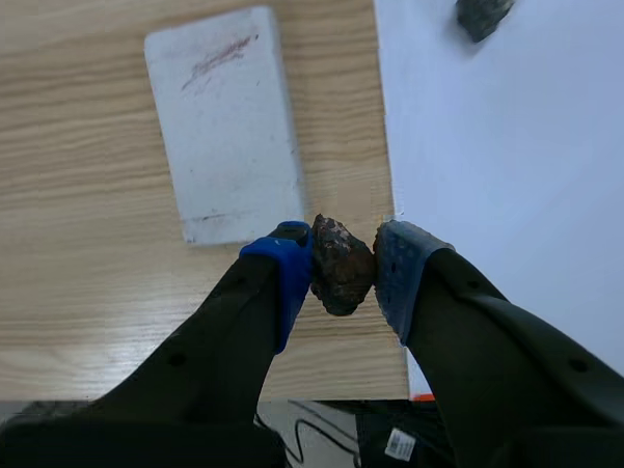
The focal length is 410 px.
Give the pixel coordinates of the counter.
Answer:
(66, 295)

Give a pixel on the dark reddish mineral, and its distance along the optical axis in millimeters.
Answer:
(343, 266), 135 millimeters

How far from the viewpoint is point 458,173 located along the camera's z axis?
181 millimetres

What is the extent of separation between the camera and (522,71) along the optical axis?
16.9 centimetres

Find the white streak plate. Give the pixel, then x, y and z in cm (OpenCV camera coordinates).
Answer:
(223, 128), at (-4.0, -4.8, 18.5)

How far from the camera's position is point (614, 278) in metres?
0.18

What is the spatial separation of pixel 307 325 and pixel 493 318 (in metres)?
0.13

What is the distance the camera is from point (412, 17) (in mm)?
173

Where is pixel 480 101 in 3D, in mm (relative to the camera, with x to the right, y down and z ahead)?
(72, -57, 174)

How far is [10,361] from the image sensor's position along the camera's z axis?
0.25m

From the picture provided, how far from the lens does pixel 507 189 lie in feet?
0.59

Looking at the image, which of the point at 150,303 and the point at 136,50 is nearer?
the point at 136,50

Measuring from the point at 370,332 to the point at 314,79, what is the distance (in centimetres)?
12.4

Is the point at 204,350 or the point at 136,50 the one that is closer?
the point at 204,350

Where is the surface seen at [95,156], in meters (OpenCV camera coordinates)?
(-0.115, -0.041, 0.213)

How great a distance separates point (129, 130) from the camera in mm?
207

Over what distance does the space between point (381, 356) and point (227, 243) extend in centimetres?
9.5

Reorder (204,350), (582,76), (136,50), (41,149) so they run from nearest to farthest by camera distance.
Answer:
(204,350)
(582,76)
(136,50)
(41,149)

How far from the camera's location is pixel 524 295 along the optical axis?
7.30 inches

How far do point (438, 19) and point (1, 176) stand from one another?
0.24m
